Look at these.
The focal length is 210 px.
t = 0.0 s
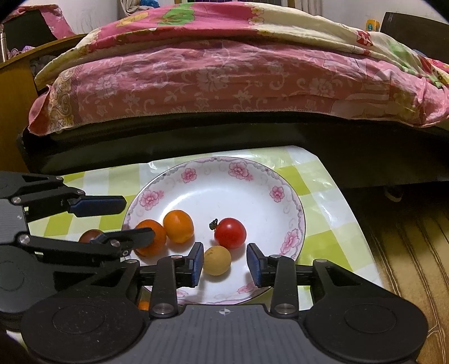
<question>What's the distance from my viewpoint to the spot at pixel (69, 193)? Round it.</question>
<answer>13 cm</answer>
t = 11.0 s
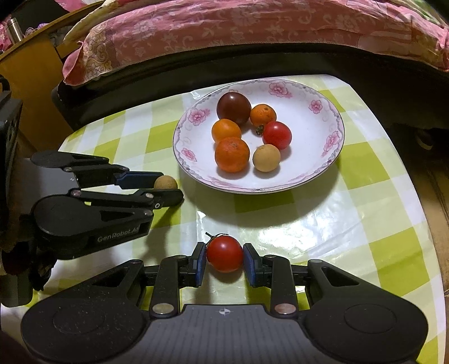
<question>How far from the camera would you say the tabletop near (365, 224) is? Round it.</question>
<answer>16 cm</answer>
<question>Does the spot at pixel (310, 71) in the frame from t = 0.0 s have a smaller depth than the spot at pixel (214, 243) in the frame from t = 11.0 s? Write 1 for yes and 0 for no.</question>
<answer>0</answer>
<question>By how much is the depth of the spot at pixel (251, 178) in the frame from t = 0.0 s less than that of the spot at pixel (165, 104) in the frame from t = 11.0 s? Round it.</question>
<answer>6 cm</answer>
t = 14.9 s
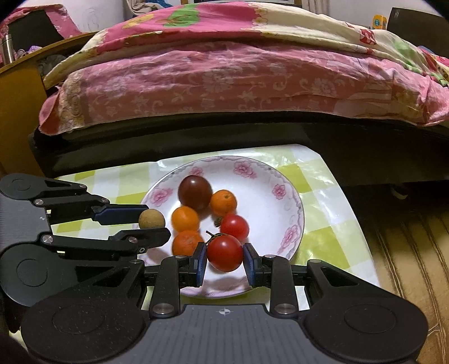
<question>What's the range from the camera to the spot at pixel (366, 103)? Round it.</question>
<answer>27 cm</answer>
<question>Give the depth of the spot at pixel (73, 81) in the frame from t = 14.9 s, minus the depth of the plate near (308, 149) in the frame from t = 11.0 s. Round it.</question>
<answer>6 cm</answer>
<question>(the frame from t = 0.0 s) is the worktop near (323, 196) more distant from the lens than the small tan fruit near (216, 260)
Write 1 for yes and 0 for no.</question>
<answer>1</answer>
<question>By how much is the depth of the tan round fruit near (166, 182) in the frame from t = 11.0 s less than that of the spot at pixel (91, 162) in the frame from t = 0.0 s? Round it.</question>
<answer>10 cm</answer>
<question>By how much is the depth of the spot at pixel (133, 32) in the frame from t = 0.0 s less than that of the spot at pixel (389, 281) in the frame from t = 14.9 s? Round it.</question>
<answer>17 cm</answer>
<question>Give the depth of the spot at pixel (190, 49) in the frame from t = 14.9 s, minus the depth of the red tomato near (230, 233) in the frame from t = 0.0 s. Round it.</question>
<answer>7 cm</answer>
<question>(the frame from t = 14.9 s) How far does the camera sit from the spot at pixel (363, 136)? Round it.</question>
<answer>31 cm</answer>
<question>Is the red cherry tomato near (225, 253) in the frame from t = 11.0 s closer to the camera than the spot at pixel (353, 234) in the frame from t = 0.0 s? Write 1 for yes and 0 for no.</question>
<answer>1</answer>
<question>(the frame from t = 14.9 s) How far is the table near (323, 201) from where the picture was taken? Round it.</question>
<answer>25 cm</answer>
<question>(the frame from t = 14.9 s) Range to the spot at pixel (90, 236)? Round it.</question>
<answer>24 cm</answer>
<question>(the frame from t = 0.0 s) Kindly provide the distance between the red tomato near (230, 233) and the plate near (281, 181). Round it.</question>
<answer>8 cm</answer>
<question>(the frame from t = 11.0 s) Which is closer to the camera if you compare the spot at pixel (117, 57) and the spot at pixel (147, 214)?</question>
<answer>the spot at pixel (147, 214)</answer>
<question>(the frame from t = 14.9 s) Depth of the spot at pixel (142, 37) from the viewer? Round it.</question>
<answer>24 cm</answer>
